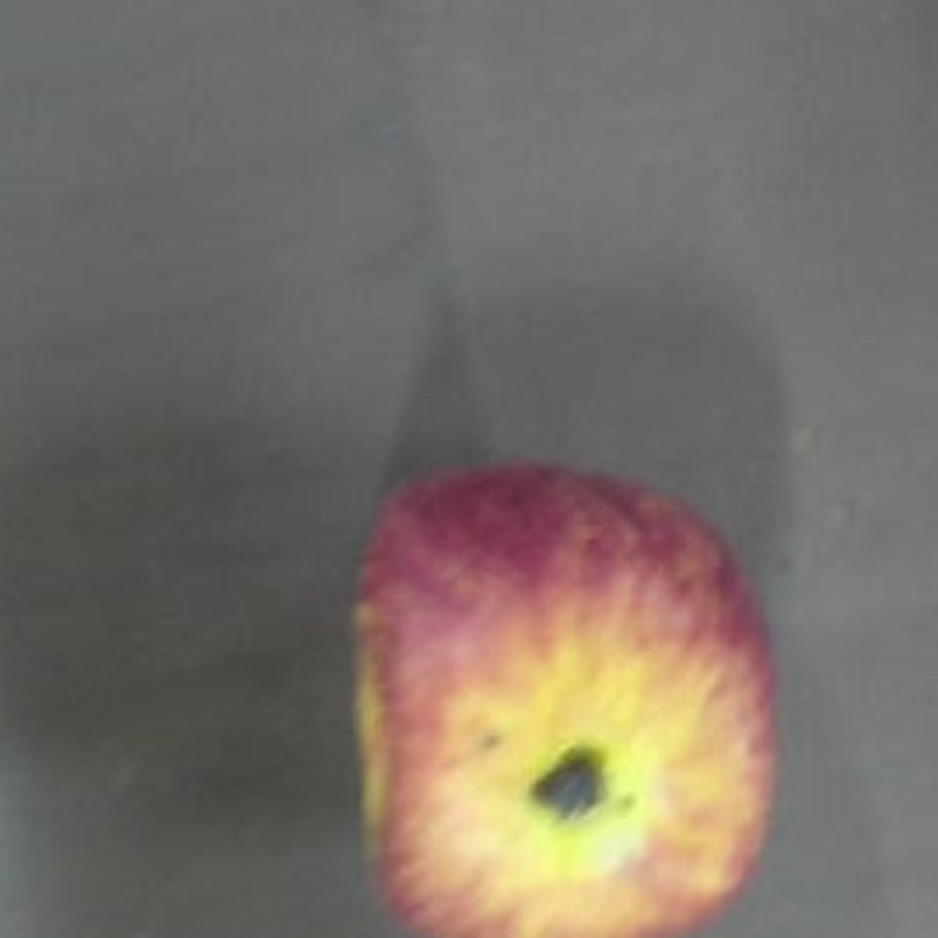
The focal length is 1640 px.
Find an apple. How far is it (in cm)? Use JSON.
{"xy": [561, 642], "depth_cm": 20.3}
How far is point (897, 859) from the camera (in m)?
0.278
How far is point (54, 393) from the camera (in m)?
0.254
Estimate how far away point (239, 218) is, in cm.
24.7
